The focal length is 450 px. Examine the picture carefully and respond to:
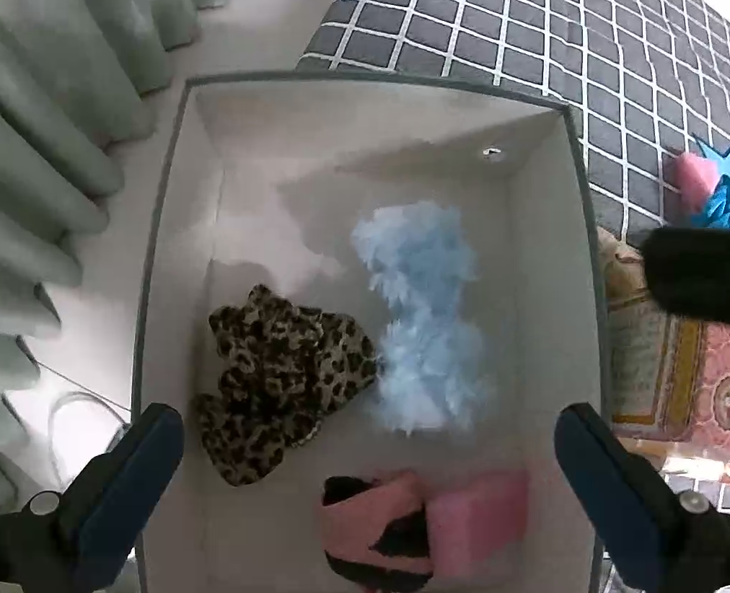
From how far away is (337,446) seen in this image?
9.96 inches

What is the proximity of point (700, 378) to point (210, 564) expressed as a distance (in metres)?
0.280

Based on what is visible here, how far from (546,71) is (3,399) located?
1137 millimetres

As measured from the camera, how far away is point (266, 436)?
8.56 inches

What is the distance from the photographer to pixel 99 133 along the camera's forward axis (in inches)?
30.39

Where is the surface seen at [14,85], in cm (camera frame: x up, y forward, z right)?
(30.4, 44.0, -51.8)

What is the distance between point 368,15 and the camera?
0.324 m

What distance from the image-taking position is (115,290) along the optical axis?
806 mm

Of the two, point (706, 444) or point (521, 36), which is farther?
point (521, 36)

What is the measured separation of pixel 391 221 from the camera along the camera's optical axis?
0.794ft

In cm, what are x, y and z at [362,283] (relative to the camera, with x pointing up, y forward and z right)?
(0.8, 27.5, -0.2)

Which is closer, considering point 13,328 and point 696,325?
point 696,325

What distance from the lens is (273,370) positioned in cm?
22.2

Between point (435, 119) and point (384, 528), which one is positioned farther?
point (435, 119)

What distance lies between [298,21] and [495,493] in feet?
3.747

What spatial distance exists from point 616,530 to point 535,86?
1.154 ft

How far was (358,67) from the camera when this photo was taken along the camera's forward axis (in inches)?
12.24
